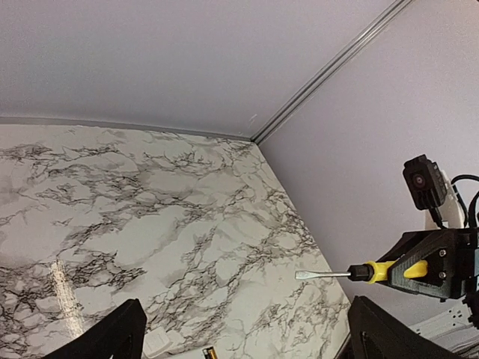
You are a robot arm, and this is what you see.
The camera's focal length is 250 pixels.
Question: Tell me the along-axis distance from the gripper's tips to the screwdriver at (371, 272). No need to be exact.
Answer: The screwdriver at (371, 272) is 7 cm ahead.

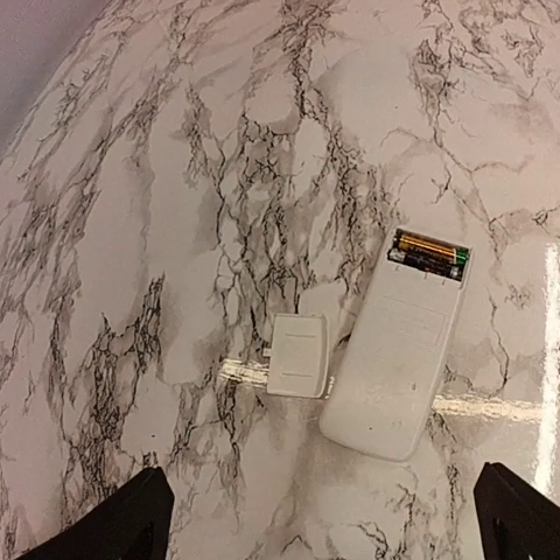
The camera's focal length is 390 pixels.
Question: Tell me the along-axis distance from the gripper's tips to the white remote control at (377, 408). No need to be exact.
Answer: The white remote control at (377, 408) is 9 cm ahead.

